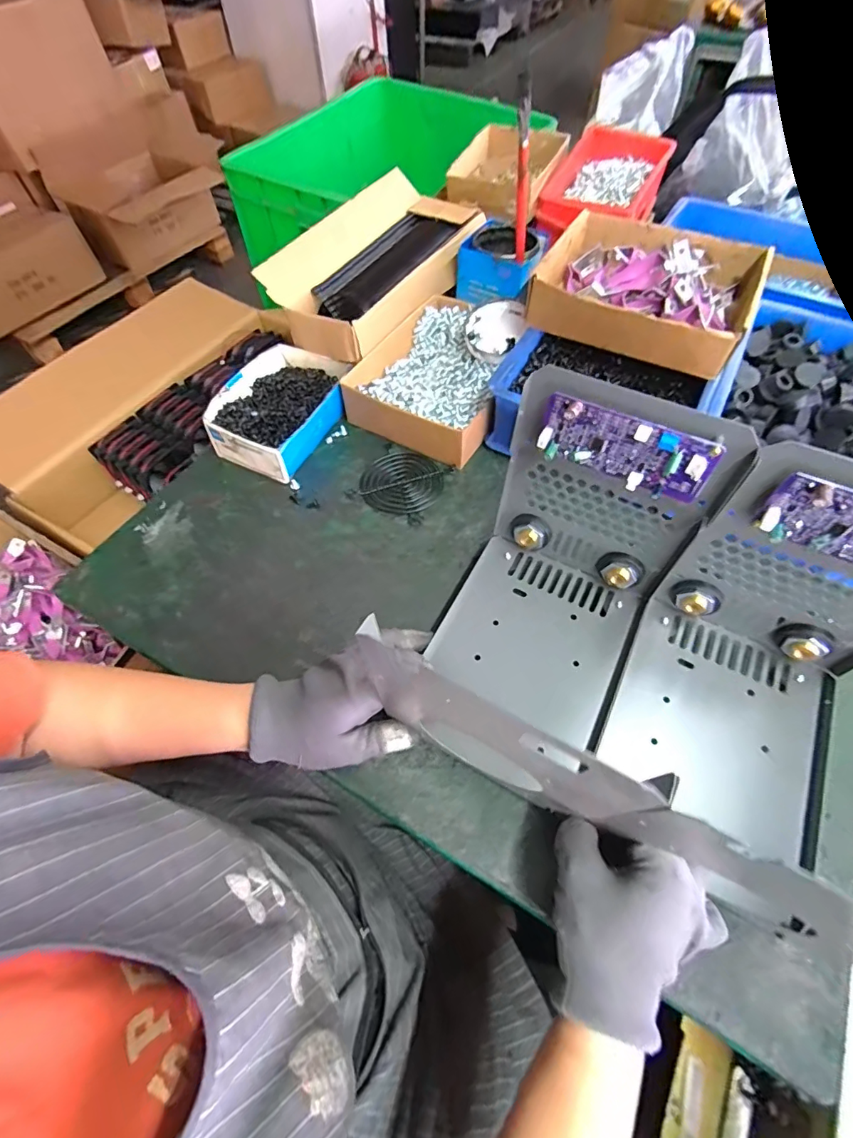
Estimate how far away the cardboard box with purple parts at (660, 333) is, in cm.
52.5
